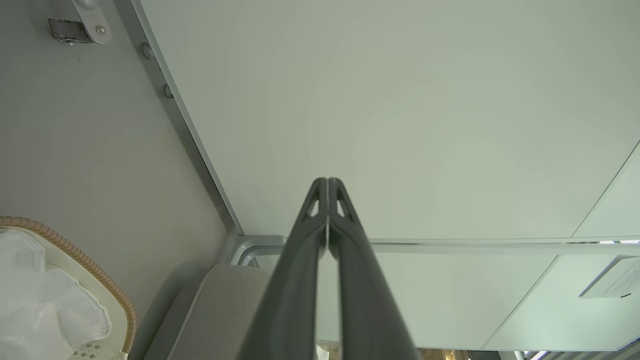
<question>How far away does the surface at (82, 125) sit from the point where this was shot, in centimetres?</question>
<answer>43.3 centimetres</answer>
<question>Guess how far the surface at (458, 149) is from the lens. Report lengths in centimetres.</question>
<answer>59.3 centimetres</answer>
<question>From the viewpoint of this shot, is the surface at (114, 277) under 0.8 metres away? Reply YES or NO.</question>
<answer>YES</answer>
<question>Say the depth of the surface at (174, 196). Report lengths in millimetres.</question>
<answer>661 millimetres</answer>
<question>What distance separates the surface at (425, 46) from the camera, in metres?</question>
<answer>0.467 metres</answer>
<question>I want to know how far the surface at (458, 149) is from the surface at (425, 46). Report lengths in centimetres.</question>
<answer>26.3 centimetres</answer>
